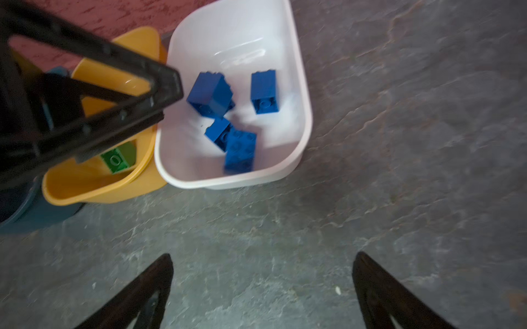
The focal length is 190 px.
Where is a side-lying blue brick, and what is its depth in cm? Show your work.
Position in the image: (240, 139)
Edges: (226, 150), (254, 153)
Apparent span = √((254 - 226)² + (153 - 150)²) = 28 px
Real span ≈ 3.3 cm
Depth = focal length × real span / apparent span = 190 × 3.3 / 28 = 22.4 cm
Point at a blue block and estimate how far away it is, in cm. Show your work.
Position in the image: (264, 96)
Edges: (250, 93), (276, 91)
Apparent span = √((276 - 250)² + (93 - 91)²) = 26 px
Real span ≈ 3.1 cm
Depth = focal length × real span / apparent span = 190 × 3.1 / 26 = 22.7 cm
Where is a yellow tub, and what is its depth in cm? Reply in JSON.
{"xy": [74, 183], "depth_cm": 24.9}
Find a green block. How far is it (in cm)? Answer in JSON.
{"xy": [119, 158], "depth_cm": 26.7}
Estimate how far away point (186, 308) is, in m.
0.199
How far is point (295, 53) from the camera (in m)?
0.189
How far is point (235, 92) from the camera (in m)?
0.275
